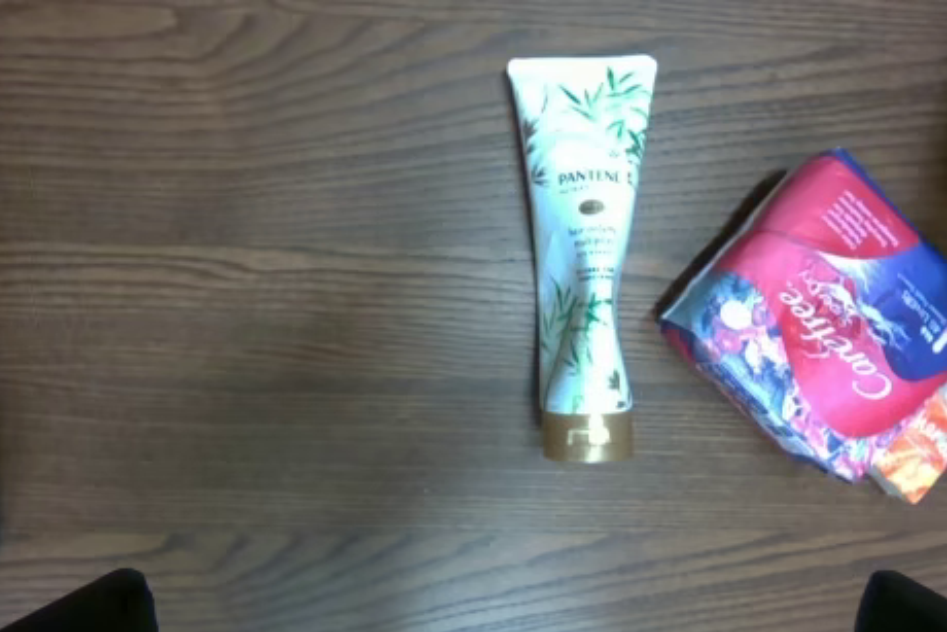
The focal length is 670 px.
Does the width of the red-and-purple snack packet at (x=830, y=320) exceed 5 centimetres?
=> yep
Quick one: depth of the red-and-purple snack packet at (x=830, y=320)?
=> 32.4 centimetres
